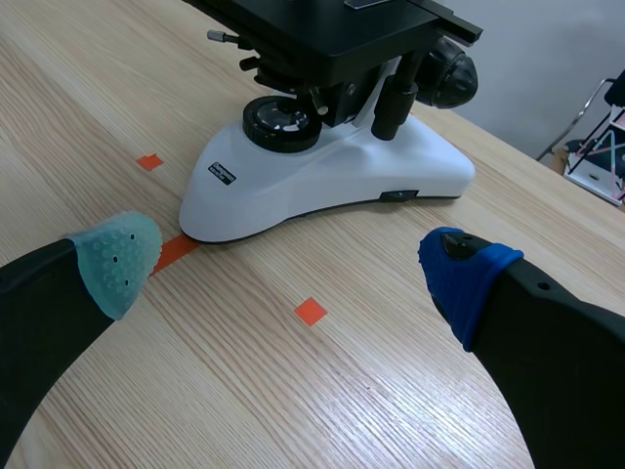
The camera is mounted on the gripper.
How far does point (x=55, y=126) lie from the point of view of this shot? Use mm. 376mm
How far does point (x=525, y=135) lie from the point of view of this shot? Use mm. 1361mm
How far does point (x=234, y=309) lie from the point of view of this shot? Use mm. 291mm
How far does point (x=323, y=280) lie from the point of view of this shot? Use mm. 324mm
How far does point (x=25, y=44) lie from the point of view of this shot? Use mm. 452mm
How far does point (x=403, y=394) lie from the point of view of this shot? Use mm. 276mm
